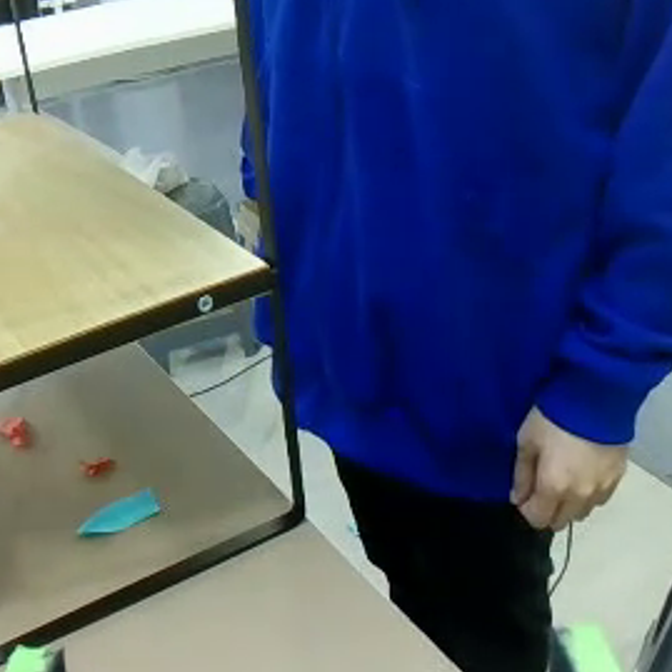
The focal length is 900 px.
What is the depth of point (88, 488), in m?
0.554
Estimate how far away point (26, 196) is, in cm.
53.3
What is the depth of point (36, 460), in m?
0.583
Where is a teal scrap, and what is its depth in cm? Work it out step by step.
Pixel: (121, 513)
Edge pixels: (79, 535), (155, 497)
Span in pixels = √((155 - 79)² + (535 - 497)²) = 85 px
Real span ≈ 5.1 cm
Depth = focal length · real span / span in pixels = 900 · 5.1 / 85 = 54.0 cm
